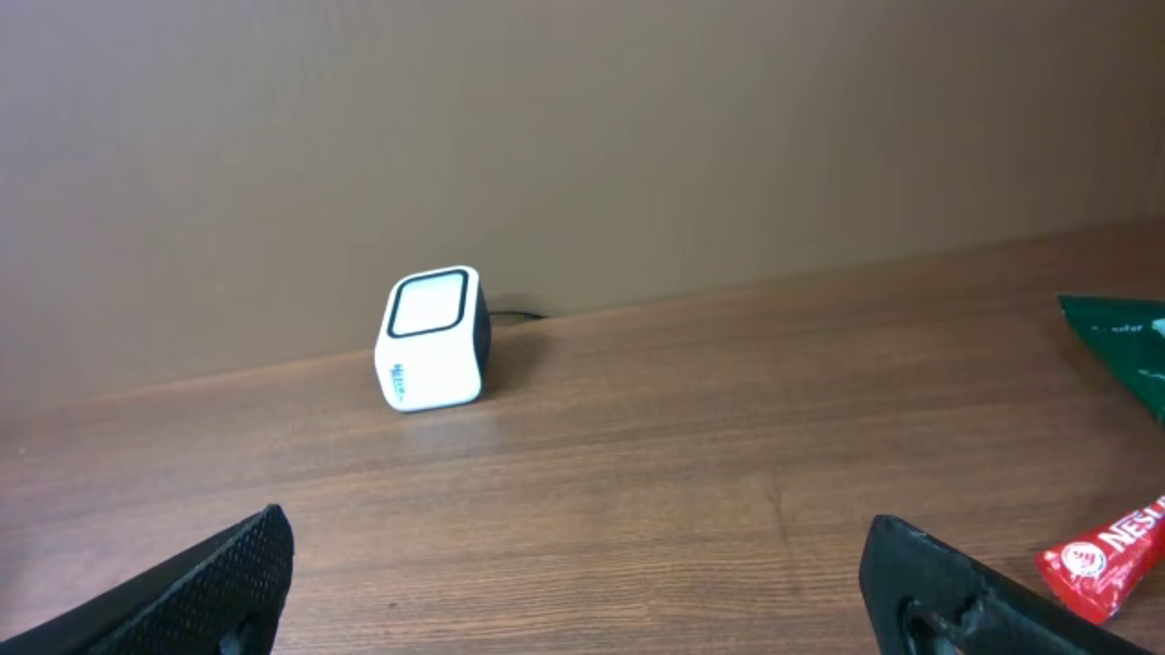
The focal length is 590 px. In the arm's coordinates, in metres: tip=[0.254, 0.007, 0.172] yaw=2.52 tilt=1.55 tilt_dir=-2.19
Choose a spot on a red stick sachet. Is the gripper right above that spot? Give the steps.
Red stick sachet: at (1094, 566)
Going straight down, the gripper lands: below the image
Error right in the image ≈ 0.197 m
Error up in the image ≈ 0.117 m
Image right, in the arm's axes = (cos(yaw), sin(yaw)) = (cos(2.52), sin(2.52)) = (-0.813, 0.582)
Image up, in the arm's axes = (-sin(yaw), cos(yaw)) = (-0.582, -0.813)
Move = error right × image right + error up × image up = 0.197 × (-0.813, 0.582) + 0.117 × (-0.582, -0.813) = (-0.228, 0.020) m
Goal = tip + move = (0.254, 0.007) + (-0.228, 0.020) = (0.026, 0.027) m
Distance to move = √((-0.228)² + 0.020²) = 0.229 m
Lined up (within 0.02 m)? 0.229 ≥ 0.02, so no
